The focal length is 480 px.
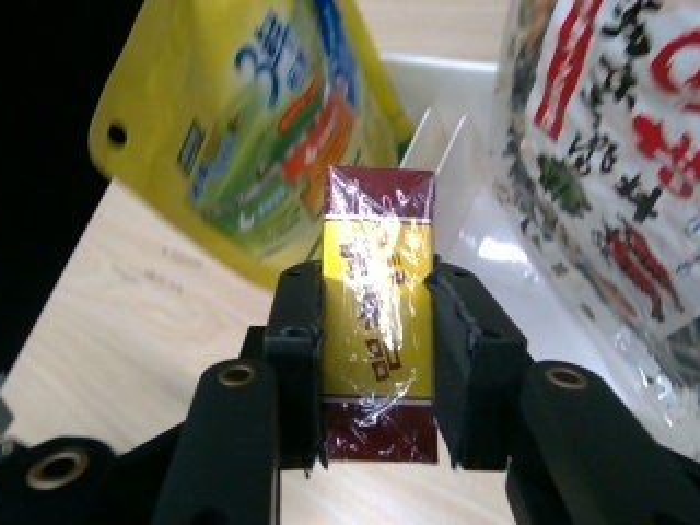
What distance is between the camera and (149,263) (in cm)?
41.1

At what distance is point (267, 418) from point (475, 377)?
0.034 metres

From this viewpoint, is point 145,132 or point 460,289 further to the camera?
point 145,132

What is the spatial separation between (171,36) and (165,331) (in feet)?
0.918

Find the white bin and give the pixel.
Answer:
[449, 132]

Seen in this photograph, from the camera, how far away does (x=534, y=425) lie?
0.217ft

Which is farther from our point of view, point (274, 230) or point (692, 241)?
point (274, 230)

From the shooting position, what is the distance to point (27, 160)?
0.717 meters

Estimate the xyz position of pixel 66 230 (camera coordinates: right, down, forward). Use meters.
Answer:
(-0.433, -0.049, 0.700)

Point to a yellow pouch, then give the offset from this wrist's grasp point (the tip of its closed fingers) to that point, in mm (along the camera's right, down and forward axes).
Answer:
[246,121], offset (-44, -64, 73)

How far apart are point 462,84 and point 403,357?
0.195m

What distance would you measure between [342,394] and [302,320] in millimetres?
24

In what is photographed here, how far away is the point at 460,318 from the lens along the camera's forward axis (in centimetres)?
8.3

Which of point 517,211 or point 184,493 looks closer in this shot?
point 184,493

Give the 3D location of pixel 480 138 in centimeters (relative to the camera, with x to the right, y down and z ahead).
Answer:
(7.4, -7.1, 27.5)

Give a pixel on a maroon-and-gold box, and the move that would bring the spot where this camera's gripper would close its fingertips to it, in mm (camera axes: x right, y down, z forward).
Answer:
(379,329), offset (3, 5, -15)

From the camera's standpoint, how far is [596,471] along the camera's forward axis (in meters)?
0.053

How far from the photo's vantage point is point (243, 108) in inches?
7.22

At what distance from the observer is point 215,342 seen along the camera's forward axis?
1.165 ft

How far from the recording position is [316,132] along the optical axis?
0.693 feet
